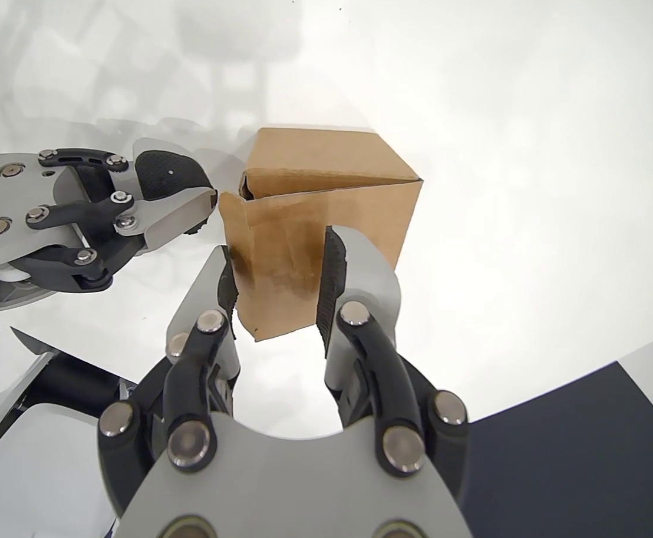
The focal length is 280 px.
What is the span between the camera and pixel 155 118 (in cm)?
17.2

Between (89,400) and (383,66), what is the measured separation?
0.774 metres

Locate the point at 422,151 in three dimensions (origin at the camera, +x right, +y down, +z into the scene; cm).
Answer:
(6.9, -8.4, 20.0)

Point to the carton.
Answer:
[326,188]

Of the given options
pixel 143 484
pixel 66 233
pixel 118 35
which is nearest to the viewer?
pixel 143 484

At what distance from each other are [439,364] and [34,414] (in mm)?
548

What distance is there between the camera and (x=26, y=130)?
16.4cm

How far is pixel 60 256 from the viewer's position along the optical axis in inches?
4.24

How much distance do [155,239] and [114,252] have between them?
0.021m

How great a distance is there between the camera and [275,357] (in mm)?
351

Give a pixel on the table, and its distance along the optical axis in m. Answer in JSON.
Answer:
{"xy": [468, 69], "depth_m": 0.168}

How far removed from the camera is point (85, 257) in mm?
110

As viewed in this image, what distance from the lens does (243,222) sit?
0.113 metres

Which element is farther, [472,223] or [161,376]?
[472,223]

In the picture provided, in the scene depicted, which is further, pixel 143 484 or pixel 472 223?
pixel 472 223

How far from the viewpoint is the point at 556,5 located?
5.77 inches

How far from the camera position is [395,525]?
51mm

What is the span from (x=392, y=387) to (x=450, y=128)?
186 mm

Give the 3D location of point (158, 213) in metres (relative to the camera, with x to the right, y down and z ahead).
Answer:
(-0.087, -0.028, 0.138)
